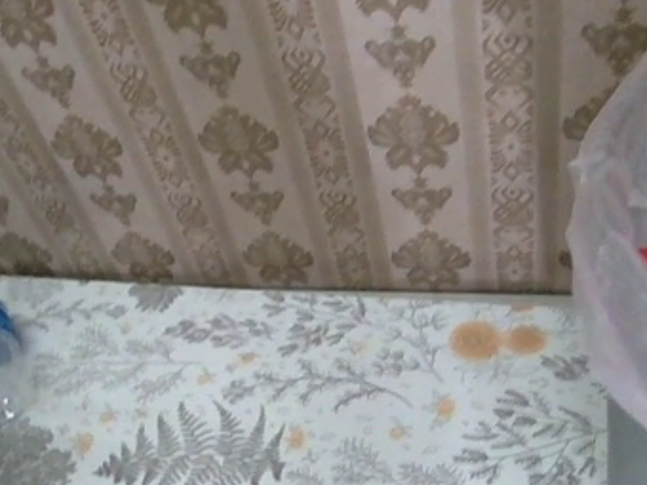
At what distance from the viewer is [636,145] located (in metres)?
0.337

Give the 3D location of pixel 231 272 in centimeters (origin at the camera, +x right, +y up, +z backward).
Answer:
(-9.0, -3.0, -72.3)

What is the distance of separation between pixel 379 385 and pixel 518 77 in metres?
0.261

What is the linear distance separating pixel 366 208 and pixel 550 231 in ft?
0.494

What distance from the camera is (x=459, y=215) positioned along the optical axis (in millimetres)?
612

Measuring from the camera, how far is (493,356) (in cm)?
59.9

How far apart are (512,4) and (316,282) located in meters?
0.328

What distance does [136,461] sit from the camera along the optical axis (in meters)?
0.596

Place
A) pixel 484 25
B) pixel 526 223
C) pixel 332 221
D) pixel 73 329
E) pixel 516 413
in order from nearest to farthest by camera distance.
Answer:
pixel 484 25 < pixel 516 413 < pixel 526 223 < pixel 332 221 < pixel 73 329

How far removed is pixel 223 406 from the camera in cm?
61.7

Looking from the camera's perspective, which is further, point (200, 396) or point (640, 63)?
point (200, 396)

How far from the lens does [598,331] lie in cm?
27.8

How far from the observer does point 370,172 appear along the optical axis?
596 mm

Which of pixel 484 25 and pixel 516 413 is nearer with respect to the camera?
pixel 484 25

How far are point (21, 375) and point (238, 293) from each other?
0.707ft

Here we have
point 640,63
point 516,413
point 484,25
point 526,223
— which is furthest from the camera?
point 526,223

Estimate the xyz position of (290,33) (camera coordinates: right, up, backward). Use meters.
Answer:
(-0.023, 0.146, -0.518)

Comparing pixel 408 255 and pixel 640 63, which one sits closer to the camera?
pixel 640 63

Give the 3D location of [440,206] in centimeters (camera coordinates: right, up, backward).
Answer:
(9.5, 2.9, -60.7)

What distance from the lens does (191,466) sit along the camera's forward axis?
1.909ft

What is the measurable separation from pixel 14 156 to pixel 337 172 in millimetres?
299

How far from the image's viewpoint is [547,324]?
610 millimetres

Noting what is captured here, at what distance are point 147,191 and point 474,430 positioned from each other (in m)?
0.346
